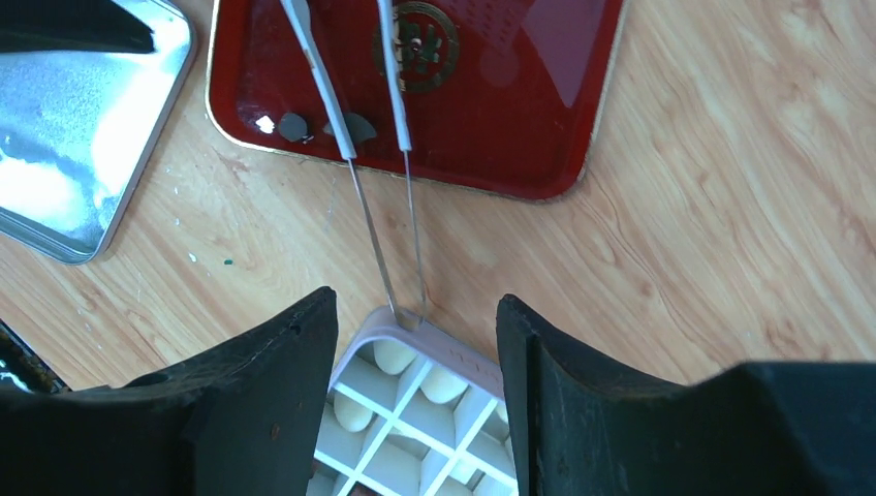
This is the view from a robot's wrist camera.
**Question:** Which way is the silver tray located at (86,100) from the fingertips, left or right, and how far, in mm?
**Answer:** Left by 222 millimeters

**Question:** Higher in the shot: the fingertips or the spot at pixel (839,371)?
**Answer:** The fingertips

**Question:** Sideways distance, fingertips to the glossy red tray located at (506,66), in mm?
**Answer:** Right by 52 millimeters

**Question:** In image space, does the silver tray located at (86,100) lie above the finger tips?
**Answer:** Yes

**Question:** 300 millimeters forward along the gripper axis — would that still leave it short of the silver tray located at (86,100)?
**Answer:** No

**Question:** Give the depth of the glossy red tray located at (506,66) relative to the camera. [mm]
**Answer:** 284 millimeters

